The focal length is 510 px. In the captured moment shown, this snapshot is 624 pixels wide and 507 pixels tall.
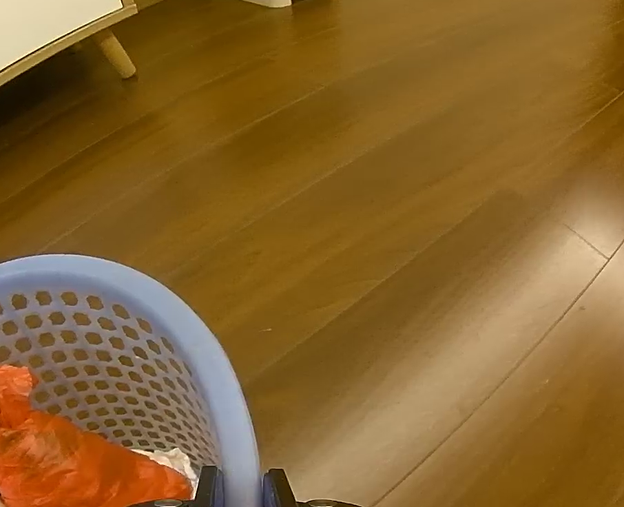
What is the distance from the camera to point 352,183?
0.56 meters

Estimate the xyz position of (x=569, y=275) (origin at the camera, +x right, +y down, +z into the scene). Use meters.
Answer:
(0.264, 0.008, 0.480)

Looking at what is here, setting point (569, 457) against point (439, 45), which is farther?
point (439, 45)

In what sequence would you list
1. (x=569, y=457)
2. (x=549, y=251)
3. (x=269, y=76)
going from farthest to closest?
1. (x=269, y=76)
2. (x=549, y=251)
3. (x=569, y=457)

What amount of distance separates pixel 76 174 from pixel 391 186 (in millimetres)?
386

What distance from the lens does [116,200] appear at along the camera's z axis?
56.9 centimetres

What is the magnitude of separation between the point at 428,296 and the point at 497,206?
0.508 ft

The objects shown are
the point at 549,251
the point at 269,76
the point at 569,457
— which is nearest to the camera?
the point at 569,457

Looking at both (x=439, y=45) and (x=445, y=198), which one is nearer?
(x=445, y=198)

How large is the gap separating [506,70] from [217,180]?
0.49m

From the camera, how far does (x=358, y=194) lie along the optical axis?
1.809ft

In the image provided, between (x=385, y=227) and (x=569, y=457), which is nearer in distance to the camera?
(x=569, y=457)

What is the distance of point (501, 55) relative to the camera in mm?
770

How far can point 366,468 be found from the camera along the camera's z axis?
364mm

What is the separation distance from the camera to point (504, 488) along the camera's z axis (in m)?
0.35

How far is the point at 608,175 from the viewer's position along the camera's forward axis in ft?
1.92

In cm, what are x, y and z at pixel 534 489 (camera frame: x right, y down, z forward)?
(18.3, 16.9, 34.6)

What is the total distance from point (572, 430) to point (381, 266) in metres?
0.23

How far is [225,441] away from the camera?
0.400ft

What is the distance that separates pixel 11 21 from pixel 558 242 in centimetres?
76.6

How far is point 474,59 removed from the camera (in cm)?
75.7

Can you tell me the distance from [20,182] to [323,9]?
606mm

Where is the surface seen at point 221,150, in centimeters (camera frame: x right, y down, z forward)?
(-10.5, -12.7, 61.2)
